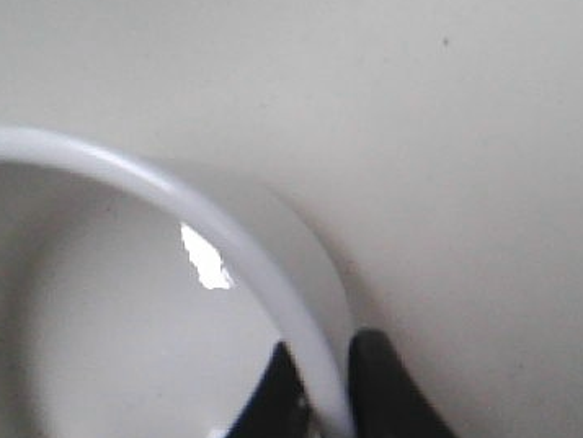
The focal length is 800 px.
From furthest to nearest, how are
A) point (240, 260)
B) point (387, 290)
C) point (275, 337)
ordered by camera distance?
1. point (387, 290)
2. point (275, 337)
3. point (240, 260)

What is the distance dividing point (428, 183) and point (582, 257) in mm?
45

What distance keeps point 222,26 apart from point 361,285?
78 mm

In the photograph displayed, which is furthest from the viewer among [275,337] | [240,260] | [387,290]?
[387,290]

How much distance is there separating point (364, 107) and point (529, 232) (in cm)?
5.5

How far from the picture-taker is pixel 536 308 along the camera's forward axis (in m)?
0.212

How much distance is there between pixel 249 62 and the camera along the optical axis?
215 millimetres

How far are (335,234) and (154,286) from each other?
0.171 feet

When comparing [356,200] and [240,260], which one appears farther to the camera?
[356,200]

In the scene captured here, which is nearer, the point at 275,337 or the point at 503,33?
the point at 275,337

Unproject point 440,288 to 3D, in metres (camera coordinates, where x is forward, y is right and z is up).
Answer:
(0.212, 0.039, -0.018)

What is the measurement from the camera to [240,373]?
0.185 meters

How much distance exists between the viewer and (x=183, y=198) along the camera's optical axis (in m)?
0.096

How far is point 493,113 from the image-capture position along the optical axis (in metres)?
0.215

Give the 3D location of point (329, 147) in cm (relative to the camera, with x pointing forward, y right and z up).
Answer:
(21.4, 1.0, 1.9)

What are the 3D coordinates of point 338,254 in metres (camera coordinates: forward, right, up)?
(0.212, 0.012, -0.009)

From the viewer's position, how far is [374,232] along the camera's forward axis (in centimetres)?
21.2

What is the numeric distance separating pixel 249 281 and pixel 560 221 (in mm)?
138

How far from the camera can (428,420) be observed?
0.090m

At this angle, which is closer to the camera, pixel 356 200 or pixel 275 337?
pixel 275 337

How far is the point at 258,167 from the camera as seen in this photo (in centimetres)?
21.3

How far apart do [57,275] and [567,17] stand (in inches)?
5.86

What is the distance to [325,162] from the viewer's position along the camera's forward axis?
213mm
